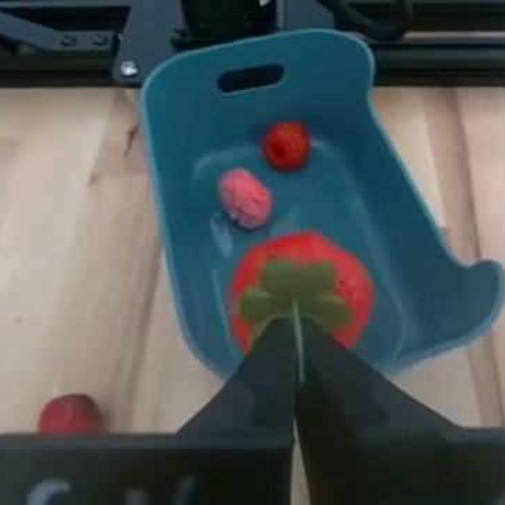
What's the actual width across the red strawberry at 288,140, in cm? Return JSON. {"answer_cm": 2.4}
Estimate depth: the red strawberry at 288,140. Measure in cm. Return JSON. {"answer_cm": 22.9}
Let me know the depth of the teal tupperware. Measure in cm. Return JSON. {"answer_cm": 22.6}
